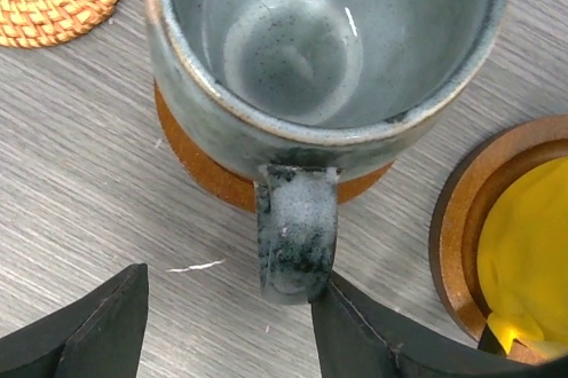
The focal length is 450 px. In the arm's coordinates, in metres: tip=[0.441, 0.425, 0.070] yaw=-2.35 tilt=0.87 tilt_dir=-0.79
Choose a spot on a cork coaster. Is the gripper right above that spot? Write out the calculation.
Cork coaster: pixel (496, 164)
Going straight down, the gripper lands at: (228, 262)
Error right in the picture: about 0.111 m
Error up in the picture: about 0.041 m
Picture right, in the arm's axes = (cos(yaw), sin(yaw)) = (cos(-2.35), sin(-2.35)) = (-0.703, -0.711)
Picture up, in the arm's axes = (-sin(yaw), cos(yaw)) = (0.711, -0.703)
Move = error right * picture right + error up * picture up = 0.111 * (-0.703, -0.711) + 0.041 * (0.711, -0.703) = (-0.049, -0.108) m
New position = tip + move = (0.441, 0.425) + (-0.049, -0.108) = (0.392, 0.317) m
Length of the move = sqrt((-0.049)^2 + (-0.108)^2) = 0.119 m
Lined up (within 0.02 m)? 0.119 >= 0.02, so no
